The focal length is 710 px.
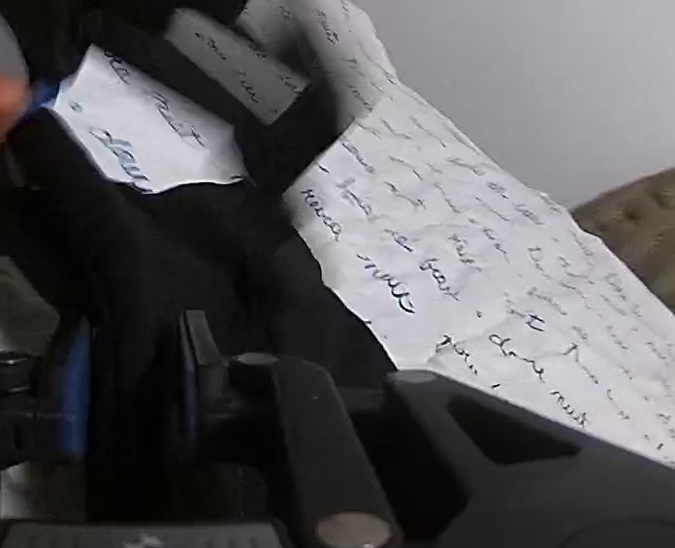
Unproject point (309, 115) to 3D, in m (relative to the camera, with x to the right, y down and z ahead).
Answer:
(-0.006, -0.039, 0.177)

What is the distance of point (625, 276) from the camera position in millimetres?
761

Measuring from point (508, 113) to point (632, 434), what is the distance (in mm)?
779

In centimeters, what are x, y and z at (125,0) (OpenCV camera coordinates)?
(-4.4, -5.8, 14.1)

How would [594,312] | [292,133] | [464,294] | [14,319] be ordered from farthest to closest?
[594,312], [464,294], [14,319], [292,133]

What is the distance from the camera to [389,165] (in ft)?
1.916

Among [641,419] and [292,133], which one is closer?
[292,133]

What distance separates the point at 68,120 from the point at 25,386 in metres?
0.262

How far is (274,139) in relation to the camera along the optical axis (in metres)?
0.181

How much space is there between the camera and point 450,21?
1.171 m

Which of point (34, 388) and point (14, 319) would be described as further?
point (14, 319)

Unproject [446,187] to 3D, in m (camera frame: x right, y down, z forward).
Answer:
(0.097, -0.072, 0.627)

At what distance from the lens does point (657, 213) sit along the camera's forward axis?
1073 mm

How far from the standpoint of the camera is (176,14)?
14.8cm

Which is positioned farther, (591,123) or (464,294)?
(591,123)

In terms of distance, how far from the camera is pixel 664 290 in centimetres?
108.3

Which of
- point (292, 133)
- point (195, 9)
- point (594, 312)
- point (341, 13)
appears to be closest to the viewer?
point (195, 9)

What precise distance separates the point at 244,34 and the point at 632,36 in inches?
42.78

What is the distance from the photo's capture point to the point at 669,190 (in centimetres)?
106.2

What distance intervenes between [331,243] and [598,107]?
858mm

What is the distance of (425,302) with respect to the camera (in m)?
0.437

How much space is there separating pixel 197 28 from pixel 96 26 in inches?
0.92

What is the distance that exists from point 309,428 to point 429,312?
0.353 metres
